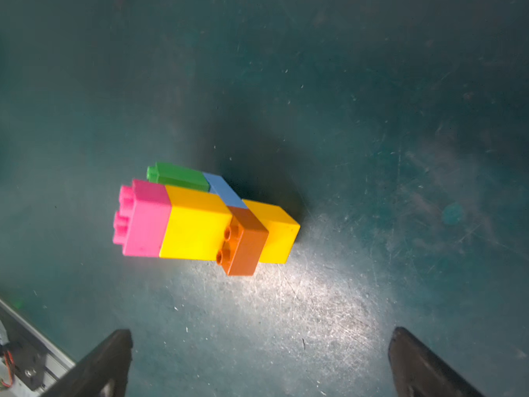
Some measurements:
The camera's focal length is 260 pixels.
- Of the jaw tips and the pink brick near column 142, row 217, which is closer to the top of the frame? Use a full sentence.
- The pink brick near column 142, row 217 is nearer the top of the frame than the jaw tips.
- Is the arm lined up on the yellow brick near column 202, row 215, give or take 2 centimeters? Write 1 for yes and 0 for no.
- 0
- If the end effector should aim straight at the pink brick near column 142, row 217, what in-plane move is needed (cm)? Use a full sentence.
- The planar move that aligns the end effector with the pink brick near column 142, row 217 is 6.1 centimeters left and 1.4 centimeters up.
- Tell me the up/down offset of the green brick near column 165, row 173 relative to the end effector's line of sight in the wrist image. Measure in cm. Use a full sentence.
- On the wrist cam picture, the green brick near column 165, row 173 is away from where the fingers aim, vertically, by 1.9 centimeters up.
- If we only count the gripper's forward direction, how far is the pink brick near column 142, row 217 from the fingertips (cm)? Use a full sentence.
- The fingertips would draw level with the pink brick near column 142, row 217 after a forward move of 6.1 centimeters.
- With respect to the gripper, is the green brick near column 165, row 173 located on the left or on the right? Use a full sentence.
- With the gripper as reference, the green brick near column 165, row 173 sits to the left.
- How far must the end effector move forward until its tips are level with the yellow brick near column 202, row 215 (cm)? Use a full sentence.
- To be level with the yellow brick near column 202, row 215, the gripper must still advance 7.4 centimeters.
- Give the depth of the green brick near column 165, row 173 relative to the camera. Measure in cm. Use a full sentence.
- The distance from the camera to the green brick near column 165, row 173 is 18.5 centimeters.
